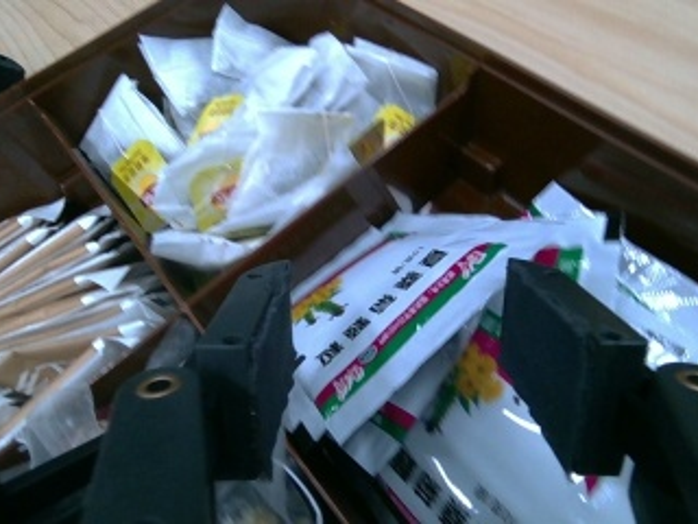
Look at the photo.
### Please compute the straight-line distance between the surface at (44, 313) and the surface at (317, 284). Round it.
0.09 metres

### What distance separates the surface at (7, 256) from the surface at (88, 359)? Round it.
0.08 metres

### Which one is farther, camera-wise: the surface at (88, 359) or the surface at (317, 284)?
the surface at (317, 284)

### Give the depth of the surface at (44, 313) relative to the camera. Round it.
0.15 metres

